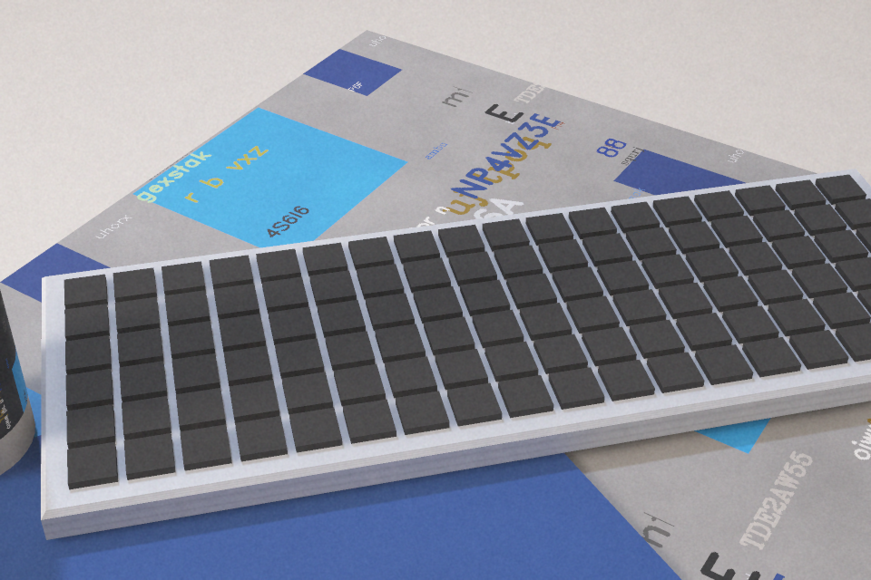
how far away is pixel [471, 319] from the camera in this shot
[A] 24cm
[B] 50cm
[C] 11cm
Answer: B
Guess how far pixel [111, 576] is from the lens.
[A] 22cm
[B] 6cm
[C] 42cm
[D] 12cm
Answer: C
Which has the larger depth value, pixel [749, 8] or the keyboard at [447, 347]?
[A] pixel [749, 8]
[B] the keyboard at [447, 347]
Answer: A
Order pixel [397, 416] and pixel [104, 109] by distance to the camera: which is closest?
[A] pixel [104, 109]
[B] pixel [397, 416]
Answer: B
